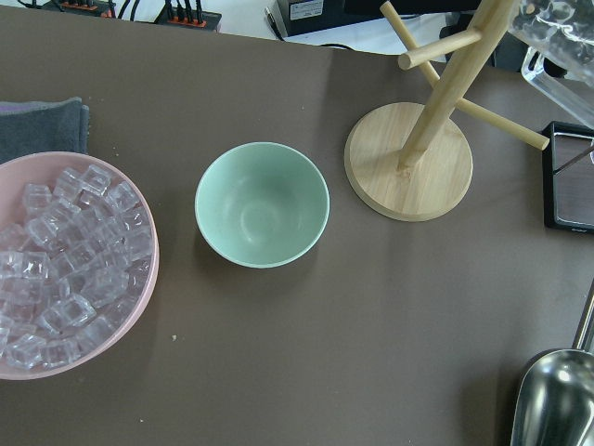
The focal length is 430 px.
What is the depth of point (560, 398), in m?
0.402
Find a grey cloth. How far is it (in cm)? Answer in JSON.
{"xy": [33, 127], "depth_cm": 50.0}
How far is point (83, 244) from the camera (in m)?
0.414
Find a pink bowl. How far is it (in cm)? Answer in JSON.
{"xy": [40, 167], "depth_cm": 40.7}
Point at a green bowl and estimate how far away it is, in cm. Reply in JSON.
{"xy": [263, 199], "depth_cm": 47.5}
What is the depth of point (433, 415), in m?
0.426
